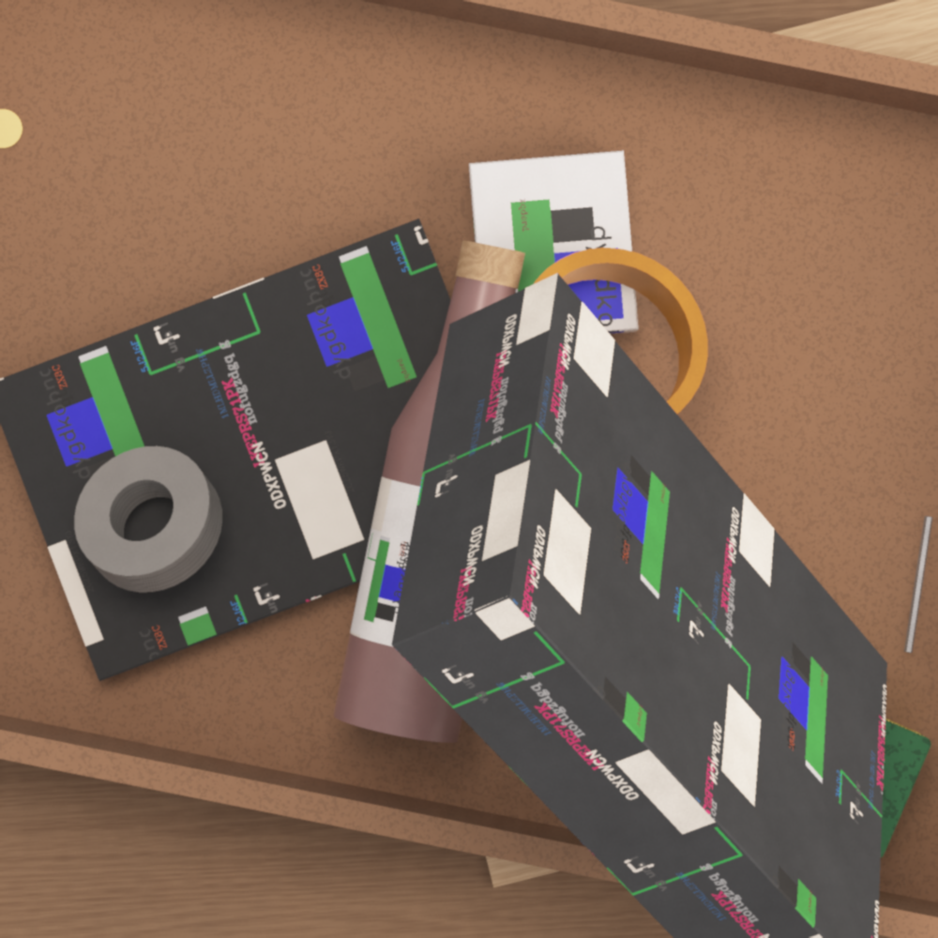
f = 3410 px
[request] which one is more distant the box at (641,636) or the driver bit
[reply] The driver bit is farther.
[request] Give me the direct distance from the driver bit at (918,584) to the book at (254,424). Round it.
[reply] Roughly 1 foot in a straight line.
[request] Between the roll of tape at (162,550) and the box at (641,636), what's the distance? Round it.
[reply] Somewhere around 1 foot.
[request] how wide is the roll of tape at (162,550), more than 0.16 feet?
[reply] Yes
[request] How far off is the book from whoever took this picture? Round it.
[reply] 5 feet, roughly.
